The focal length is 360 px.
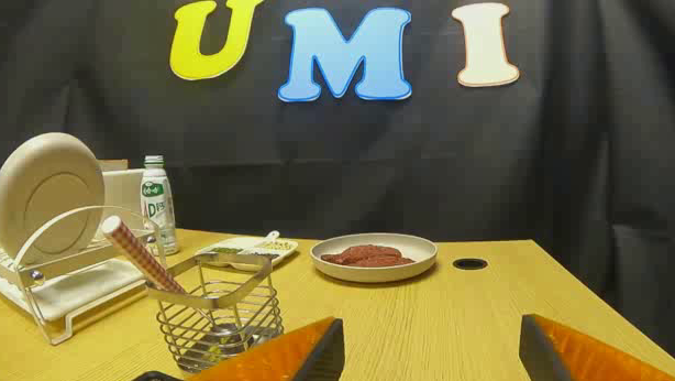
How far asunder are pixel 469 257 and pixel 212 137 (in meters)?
0.758

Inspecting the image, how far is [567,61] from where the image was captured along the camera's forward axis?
0.725m

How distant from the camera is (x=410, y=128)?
0.868 metres

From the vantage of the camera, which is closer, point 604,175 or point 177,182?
point 604,175

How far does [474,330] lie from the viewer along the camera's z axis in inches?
11.55

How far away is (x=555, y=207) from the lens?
0.751 m

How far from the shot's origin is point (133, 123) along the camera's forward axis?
3.299ft

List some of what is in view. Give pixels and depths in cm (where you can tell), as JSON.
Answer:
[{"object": "shallow dish", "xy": [373, 256], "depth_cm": 54.2}, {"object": "small tray", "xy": [253, 249]}, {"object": "bottle", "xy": [156, 203], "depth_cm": 59.8}, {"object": "dish rack", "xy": [56, 289]}, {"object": "basket", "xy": [218, 317]}]

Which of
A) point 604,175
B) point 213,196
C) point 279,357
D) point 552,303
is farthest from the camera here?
point 213,196

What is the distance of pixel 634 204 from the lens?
60.3cm

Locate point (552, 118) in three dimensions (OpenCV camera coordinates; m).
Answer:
(0.515, -0.206, 0.748)

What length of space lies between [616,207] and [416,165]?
20.08 inches

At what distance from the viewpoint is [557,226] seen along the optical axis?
74.8 centimetres

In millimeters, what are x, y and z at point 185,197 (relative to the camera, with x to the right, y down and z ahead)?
(-449, 25, 987)

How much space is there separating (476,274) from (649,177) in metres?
0.508

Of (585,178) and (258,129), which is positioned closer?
(585,178)

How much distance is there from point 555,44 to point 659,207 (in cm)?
54.7

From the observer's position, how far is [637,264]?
1.899 ft
